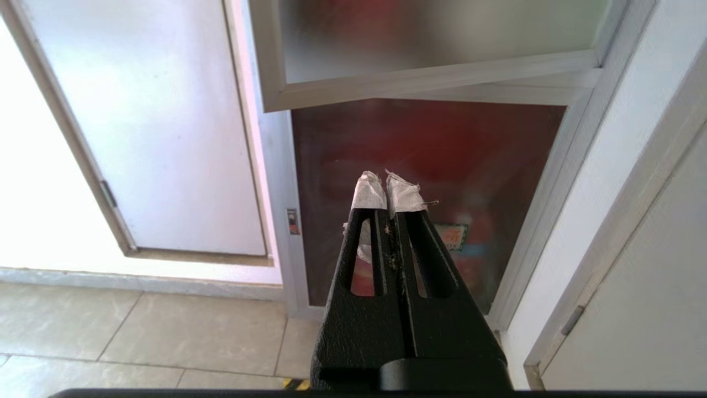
> Compute the depth of the spot at pixel (508, 197) in camera coordinates.
32.4 inches
> Estimate how far from the lens the spot at pixel (186, 142) is.
41.4 inches
> Of the spot at pixel (152, 367) and the spot at pixel (536, 304), which is a longer way from the camera?
The spot at pixel (152, 367)
> Does the spot at pixel (272, 169) lie farther from the camera than the spot at pixel (268, 330)? True or false?
False
> If you measured straight from the spot at pixel (268, 330) to the spot at pixel (603, 218) with a ruler, what would you get?
43.0 inches
